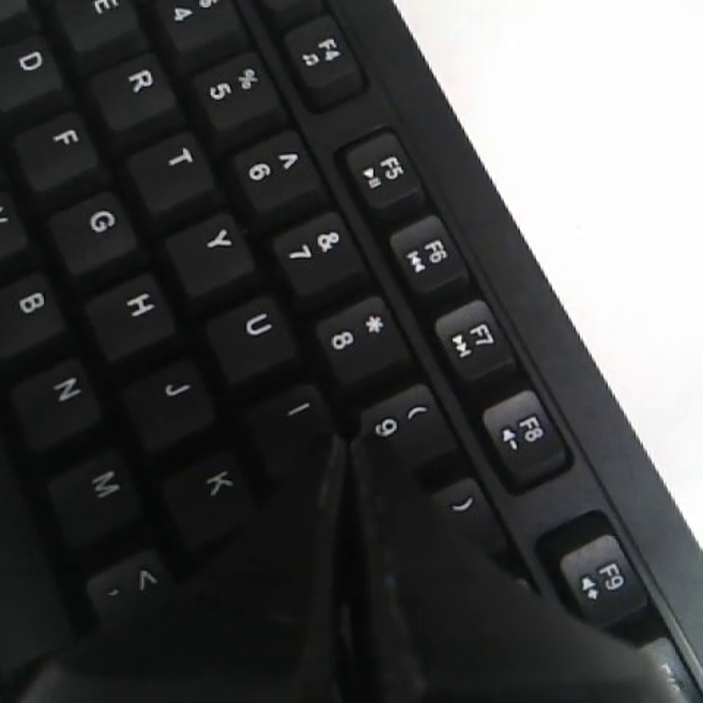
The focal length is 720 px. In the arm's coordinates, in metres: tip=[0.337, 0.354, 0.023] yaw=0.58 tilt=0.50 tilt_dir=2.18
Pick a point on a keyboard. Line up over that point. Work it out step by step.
Keyboard: pixel (194, 240)
Going straight down, the gripper lands at: (345, 515)
Offset right in the image ~ -0.030 m
Offset up in the image ~ 0.052 m
Image right, in the arm's axes = (cos(yaw), sin(yaw)) = (cos(0.58), sin(0.58)) = (0.836, 0.548)
Image up, in the arm's axes = (-sin(yaw), cos(yaw)) = (-0.548, 0.836)
Move = offset right * image right + offset up * image up = -0.030 * (0.836, 0.548) + 0.052 * (-0.548, 0.836) = (-0.054, 0.027) m
Target = tip + move = (0.337, 0.354) + (-0.054, 0.027) = (0.283, 0.381) m
Distance to move = sqrt((-0.054)**2 + 0.027**2) = 0.060 m
Lined up already (within 0.02 m)? 0.060 >= 0.02, so no
